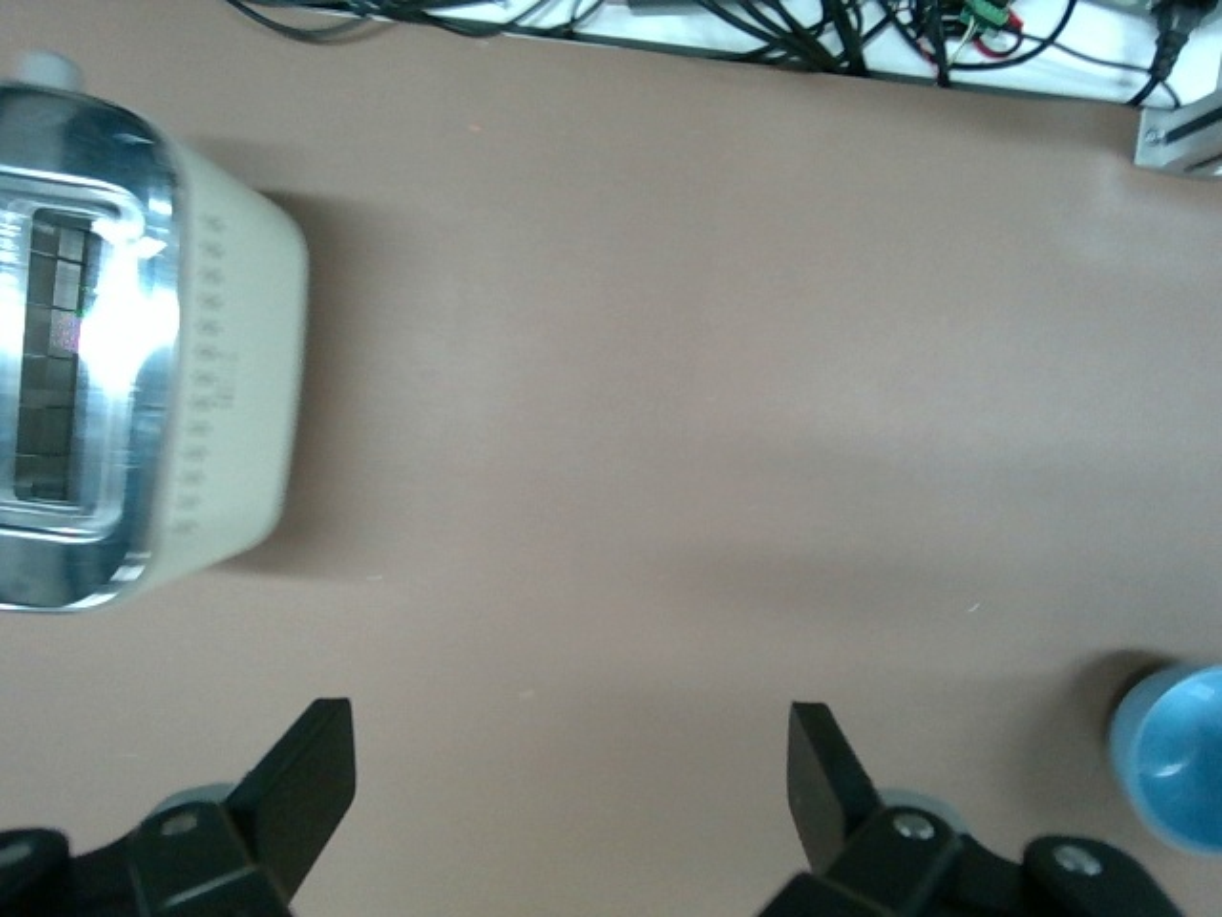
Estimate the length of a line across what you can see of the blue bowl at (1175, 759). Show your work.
True size ≈ 11.9 cm
Opposite edges: (1164, 667), (1164, 839)
Apparent size = 839 - 667 = 172 px
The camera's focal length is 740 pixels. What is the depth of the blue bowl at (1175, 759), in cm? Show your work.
Distance = focal length · true size / apparent size = 740 · 11.9 / 172 = 51.2 cm
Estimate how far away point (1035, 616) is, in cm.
55.2
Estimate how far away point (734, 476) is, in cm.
53.7
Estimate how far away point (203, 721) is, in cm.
53.5
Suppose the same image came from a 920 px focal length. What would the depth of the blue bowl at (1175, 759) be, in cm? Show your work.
Distance = focal length · true size / apparent size = 920 · 11.9 / 172 = 63.7 cm
